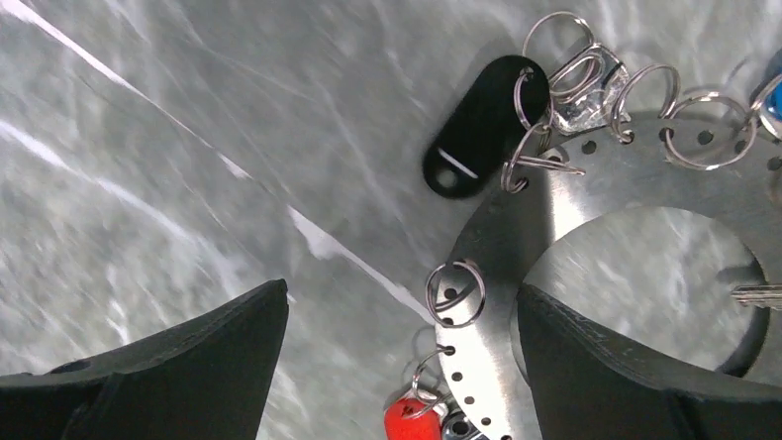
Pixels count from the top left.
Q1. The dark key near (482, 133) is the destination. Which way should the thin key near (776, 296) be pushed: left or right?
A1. left

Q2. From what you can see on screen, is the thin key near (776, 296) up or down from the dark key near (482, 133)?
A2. down

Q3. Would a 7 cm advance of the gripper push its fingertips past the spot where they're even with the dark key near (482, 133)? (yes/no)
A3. yes

